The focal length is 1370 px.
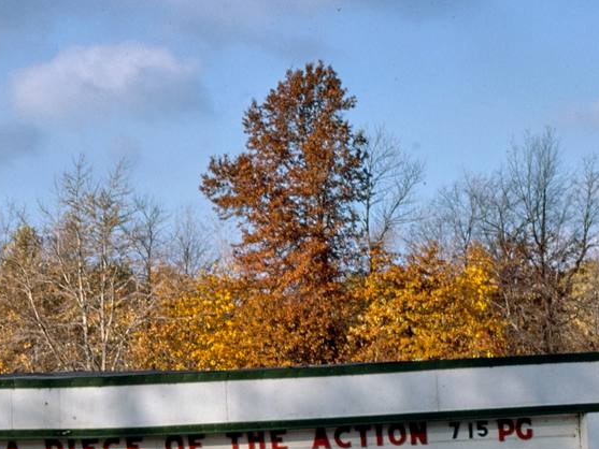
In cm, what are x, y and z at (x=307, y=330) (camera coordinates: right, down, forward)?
(26, 377, 4910)

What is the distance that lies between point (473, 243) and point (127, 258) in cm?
1735

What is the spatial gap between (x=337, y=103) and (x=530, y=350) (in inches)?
487

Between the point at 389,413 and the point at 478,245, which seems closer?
the point at 389,413

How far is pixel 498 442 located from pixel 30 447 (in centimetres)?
570

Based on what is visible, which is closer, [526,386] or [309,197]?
[526,386]

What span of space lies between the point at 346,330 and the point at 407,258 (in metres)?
3.41

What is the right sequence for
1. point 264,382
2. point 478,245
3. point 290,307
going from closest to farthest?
point 264,382 → point 290,307 → point 478,245

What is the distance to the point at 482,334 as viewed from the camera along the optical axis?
47172 millimetres

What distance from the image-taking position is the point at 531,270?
58.4 m

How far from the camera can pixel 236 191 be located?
54.5 metres

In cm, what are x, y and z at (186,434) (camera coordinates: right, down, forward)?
(-135, 251, 1634)

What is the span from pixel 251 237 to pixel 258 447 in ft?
117

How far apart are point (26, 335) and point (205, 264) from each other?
2053 centimetres

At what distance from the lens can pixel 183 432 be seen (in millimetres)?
16239

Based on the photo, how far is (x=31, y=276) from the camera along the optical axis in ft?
151

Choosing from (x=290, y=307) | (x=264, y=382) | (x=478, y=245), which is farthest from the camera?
(x=478, y=245)

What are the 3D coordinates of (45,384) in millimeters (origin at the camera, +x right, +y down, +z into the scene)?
(-2957, 1866, 15832)

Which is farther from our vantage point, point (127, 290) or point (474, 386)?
point (127, 290)

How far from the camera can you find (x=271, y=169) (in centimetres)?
5376

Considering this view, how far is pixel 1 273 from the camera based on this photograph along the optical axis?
48019 millimetres

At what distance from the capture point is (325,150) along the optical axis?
53.3 metres

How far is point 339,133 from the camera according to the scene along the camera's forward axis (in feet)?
178
